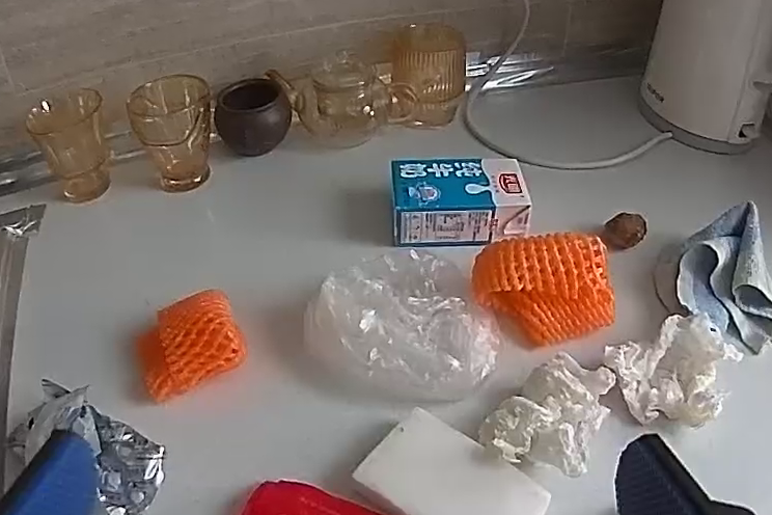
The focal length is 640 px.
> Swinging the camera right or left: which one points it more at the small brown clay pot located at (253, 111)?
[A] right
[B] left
B
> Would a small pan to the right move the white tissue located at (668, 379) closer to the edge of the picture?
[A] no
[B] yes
A
